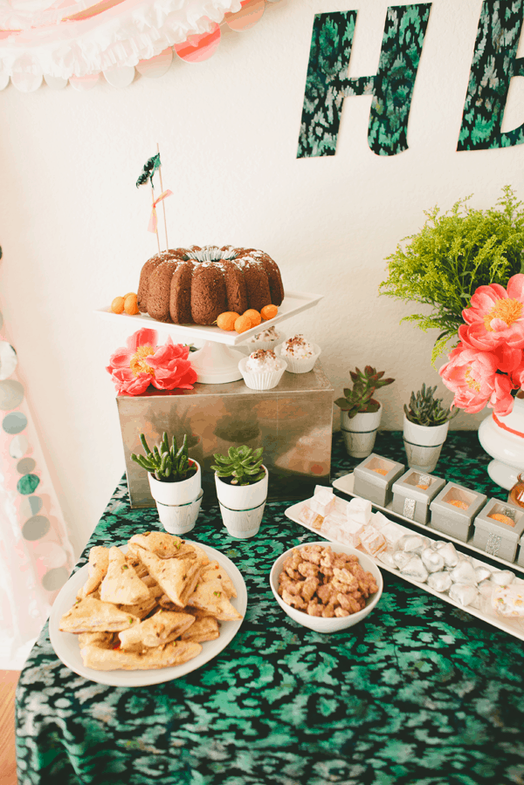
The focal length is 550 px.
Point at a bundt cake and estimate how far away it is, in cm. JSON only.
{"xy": [208, 283], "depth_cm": 89.4}
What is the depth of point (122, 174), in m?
1.112
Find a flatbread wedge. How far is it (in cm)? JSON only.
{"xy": [140, 658], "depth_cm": 68.9}
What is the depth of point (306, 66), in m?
1.013
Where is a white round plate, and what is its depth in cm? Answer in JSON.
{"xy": [150, 676], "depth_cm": 68.5}
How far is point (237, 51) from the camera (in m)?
1.019
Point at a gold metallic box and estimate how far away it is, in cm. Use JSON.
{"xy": [238, 425], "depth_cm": 96.4}
